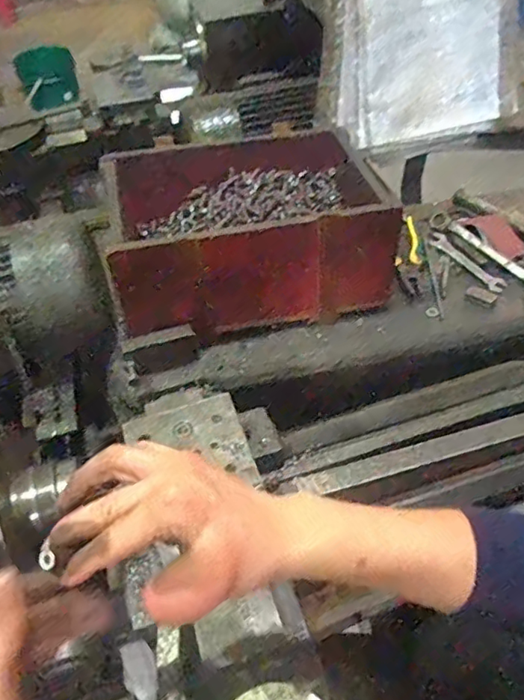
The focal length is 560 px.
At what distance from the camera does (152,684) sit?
16.22 inches

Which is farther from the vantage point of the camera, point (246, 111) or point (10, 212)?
point (10, 212)

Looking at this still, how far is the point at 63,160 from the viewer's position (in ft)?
4.290

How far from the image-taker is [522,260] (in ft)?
2.737

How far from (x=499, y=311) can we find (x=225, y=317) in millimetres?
386

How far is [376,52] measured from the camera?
33.46 inches

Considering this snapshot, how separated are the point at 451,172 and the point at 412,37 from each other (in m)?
1.083

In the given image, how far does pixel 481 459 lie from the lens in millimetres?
600

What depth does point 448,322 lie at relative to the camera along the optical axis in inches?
30.98

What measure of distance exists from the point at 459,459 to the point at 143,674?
0.380 meters

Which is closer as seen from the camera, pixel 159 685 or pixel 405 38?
pixel 159 685

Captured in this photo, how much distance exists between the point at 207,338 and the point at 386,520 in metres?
0.450

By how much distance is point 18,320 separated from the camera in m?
0.691

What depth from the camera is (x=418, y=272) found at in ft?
2.742

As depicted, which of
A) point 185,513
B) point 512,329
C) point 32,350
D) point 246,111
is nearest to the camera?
point 185,513

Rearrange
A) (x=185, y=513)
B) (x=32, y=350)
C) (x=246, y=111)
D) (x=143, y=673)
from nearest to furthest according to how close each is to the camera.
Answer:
1. (x=185, y=513)
2. (x=143, y=673)
3. (x=32, y=350)
4. (x=246, y=111)

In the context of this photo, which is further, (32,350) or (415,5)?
(415,5)

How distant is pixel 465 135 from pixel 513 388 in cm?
47.0

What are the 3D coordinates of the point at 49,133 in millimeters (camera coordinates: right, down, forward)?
(-469, -475, 1280)

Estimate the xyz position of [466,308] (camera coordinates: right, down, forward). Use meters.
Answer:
(0.293, -0.058, 0.799)

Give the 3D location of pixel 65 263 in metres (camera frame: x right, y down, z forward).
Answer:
(-0.245, -0.106, 0.711)

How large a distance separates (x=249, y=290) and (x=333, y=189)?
213mm

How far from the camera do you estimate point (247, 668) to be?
0.447 meters
